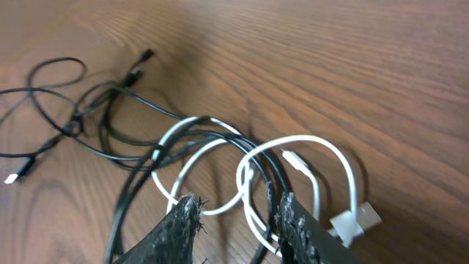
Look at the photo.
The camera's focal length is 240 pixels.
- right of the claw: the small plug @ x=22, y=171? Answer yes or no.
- no
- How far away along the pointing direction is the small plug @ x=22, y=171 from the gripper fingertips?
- Around 19.5 centimetres to go.
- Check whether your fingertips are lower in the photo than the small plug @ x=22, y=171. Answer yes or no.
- Yes.
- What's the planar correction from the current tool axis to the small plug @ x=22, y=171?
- The gripper should go 28.7 centimetres to the left and 11.2 centimetres down.
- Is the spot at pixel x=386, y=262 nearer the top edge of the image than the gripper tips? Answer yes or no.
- No.
